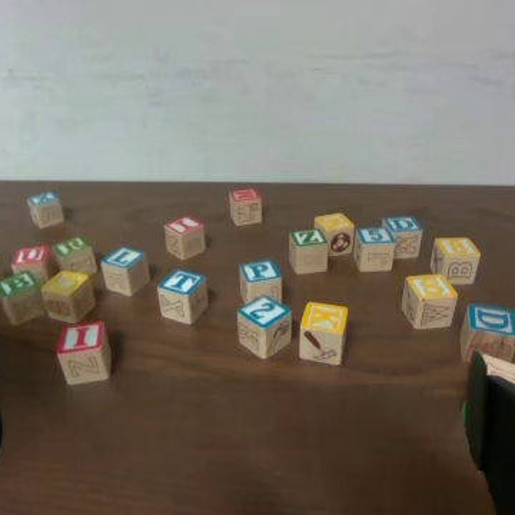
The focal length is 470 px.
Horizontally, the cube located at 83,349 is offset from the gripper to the left.
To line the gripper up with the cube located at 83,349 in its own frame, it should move 10 centimeters left and 12 centimeters down.
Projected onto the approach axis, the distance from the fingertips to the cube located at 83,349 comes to 19 centimeters.
